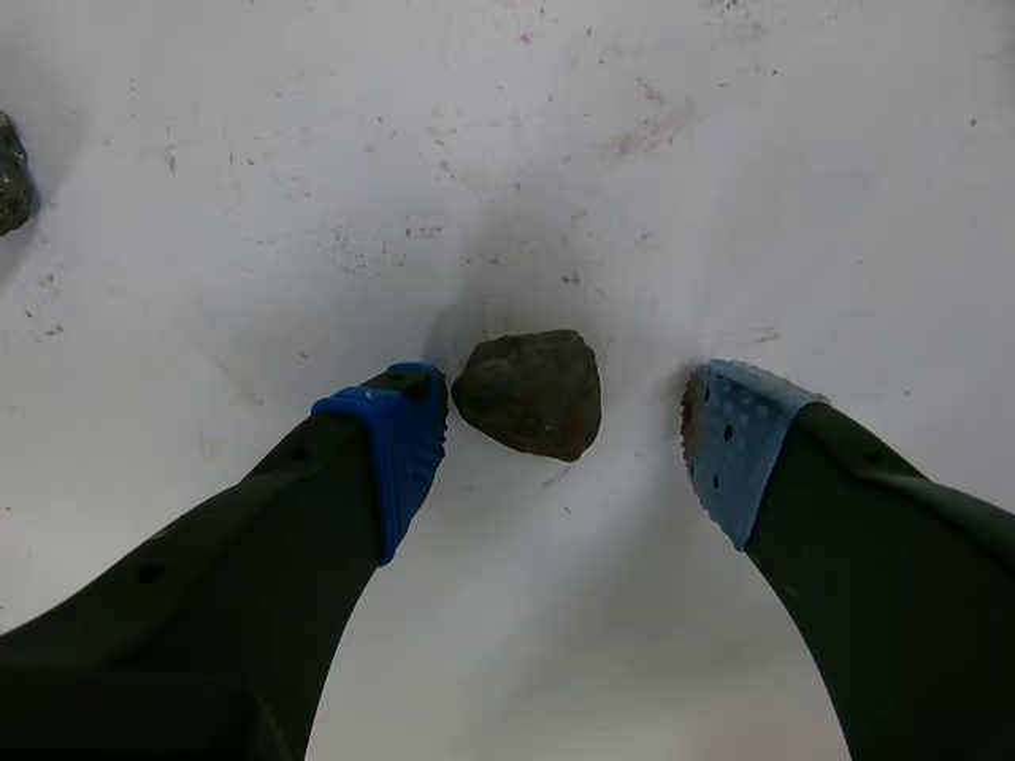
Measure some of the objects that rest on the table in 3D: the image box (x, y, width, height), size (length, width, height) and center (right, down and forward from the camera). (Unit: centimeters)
- dark brown rock: [452, 330, 149, 131]; [2.4, 2.0, 1.9]; [0.5, -0.1, 10.6] cm

